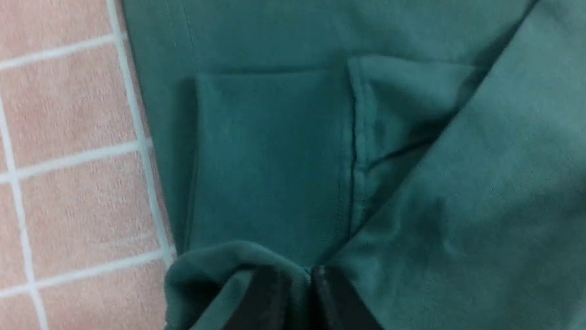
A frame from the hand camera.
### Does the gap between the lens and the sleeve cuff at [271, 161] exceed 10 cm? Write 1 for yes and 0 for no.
1

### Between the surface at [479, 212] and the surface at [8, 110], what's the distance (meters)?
0.170

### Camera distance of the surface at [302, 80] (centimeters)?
21.2

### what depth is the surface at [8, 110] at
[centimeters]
21.4

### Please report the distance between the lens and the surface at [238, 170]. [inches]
8.2

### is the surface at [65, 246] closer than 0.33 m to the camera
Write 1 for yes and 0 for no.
1

